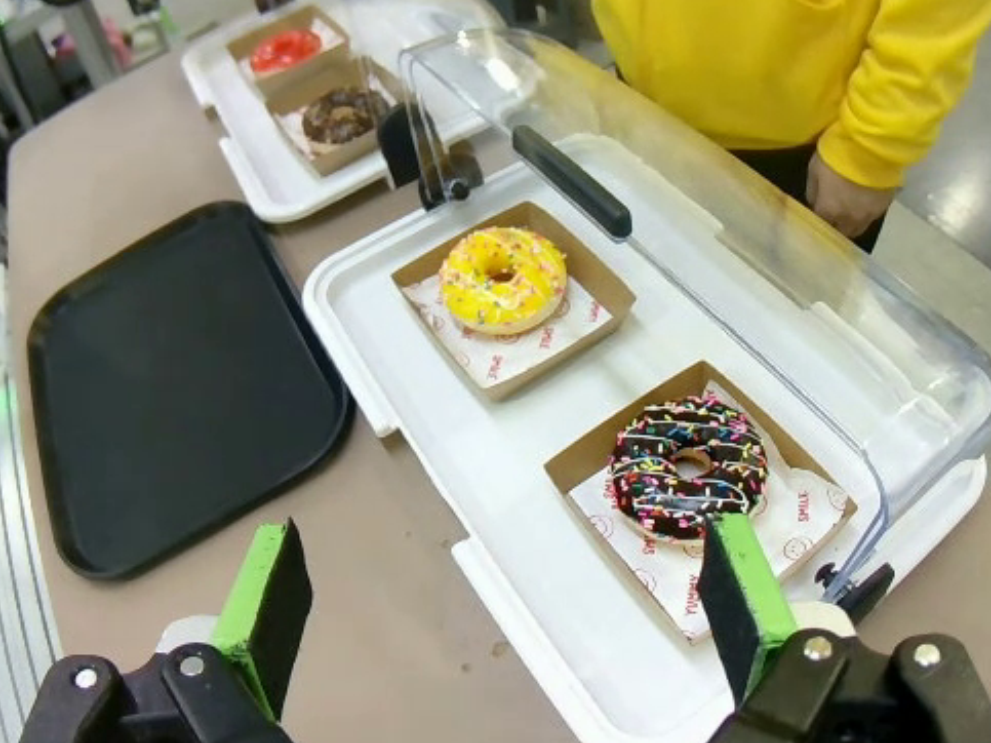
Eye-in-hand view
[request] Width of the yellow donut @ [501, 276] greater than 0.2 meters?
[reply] no
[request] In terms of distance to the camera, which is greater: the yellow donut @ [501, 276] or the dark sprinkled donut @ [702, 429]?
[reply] the yellow donut
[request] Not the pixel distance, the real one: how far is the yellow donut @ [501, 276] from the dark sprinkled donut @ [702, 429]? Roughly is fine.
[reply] 0.20 meters
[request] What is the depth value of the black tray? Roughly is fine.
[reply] 0.59 meters
